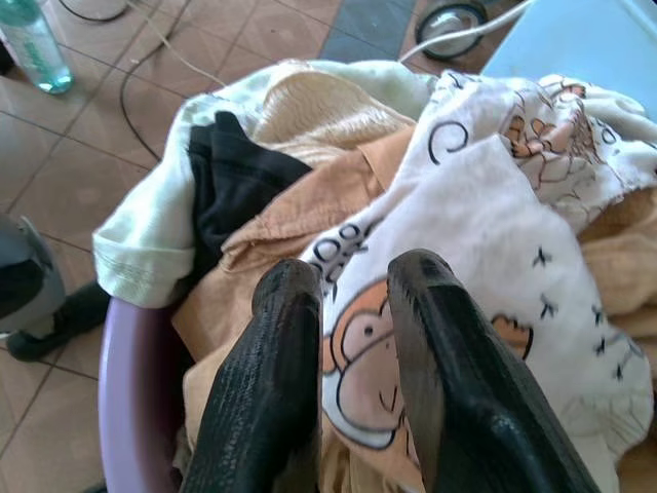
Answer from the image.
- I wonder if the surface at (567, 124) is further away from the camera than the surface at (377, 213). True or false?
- true
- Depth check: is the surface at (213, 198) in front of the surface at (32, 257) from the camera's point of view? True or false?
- true
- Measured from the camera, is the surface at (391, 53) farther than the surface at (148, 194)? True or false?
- true
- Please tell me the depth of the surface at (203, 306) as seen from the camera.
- 18.1 centimetres
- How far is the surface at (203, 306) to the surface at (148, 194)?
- 5.6 centimetres
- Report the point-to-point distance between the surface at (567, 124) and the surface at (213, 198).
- 16.4 centimetres
